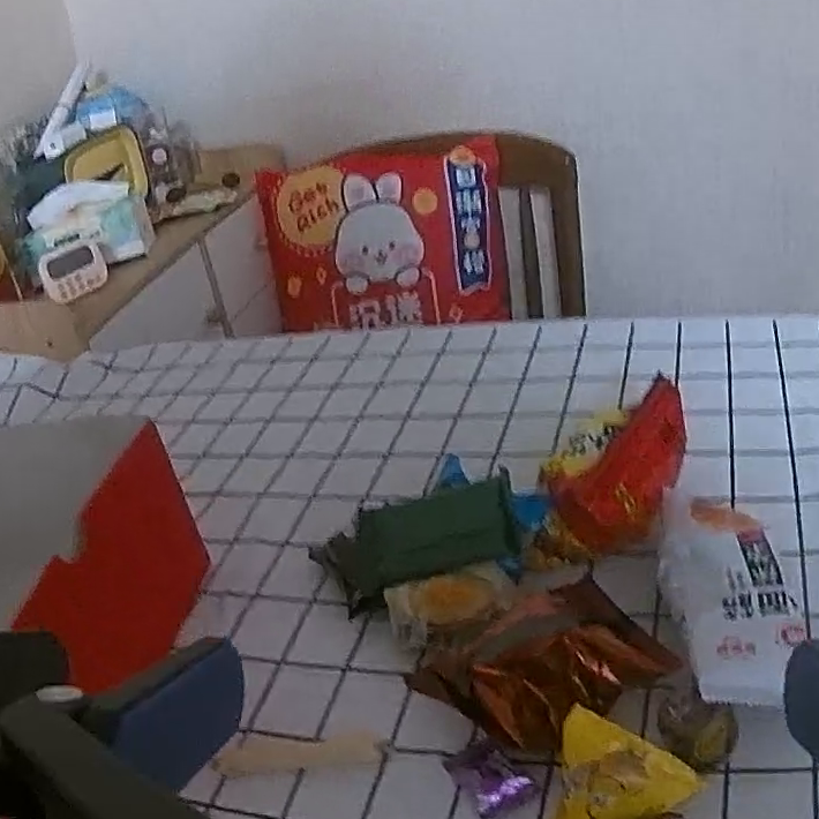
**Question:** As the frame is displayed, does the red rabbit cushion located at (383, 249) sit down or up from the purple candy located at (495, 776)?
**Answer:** up

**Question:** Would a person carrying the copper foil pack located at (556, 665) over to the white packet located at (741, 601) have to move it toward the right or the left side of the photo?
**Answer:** right

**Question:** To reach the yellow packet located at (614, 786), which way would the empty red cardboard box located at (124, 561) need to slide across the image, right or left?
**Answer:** right

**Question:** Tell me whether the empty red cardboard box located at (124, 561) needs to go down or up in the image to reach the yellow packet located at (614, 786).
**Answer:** down

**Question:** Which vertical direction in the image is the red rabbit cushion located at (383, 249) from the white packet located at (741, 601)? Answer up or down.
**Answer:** up

